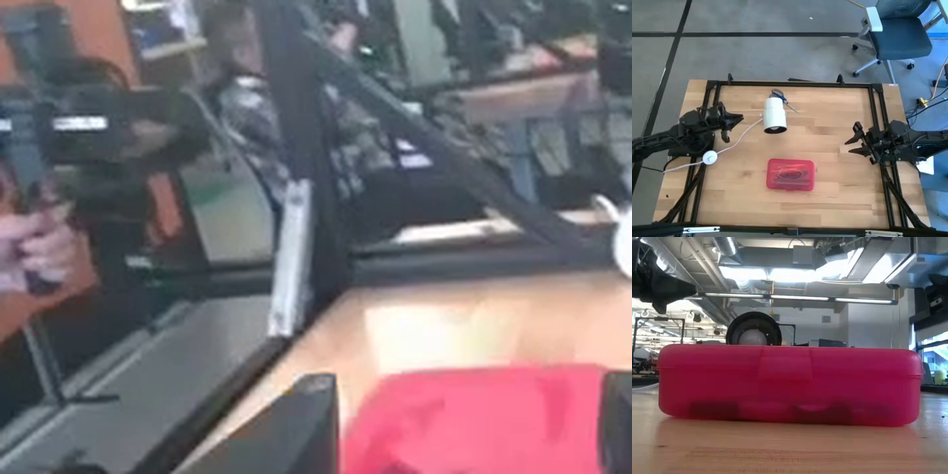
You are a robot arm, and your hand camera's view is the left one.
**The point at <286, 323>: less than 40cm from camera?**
no

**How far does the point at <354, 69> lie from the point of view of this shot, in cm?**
82.1

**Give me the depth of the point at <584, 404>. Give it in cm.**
41.1

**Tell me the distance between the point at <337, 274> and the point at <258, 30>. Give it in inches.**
9.5

